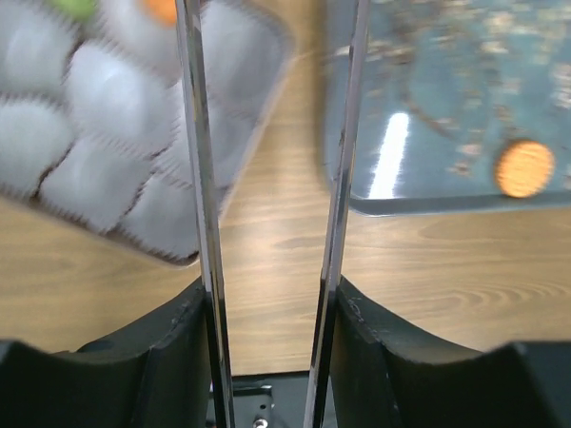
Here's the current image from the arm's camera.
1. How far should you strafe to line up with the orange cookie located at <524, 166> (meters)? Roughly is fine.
0.22 meters right
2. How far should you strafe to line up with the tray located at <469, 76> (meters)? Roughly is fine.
0.16 meters right
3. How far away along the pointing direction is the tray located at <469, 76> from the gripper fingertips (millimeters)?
~206 millimeters
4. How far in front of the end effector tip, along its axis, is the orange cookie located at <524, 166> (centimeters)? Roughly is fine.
~16 centimeters
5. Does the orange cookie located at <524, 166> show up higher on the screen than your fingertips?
yes
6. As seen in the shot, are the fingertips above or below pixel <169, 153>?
below
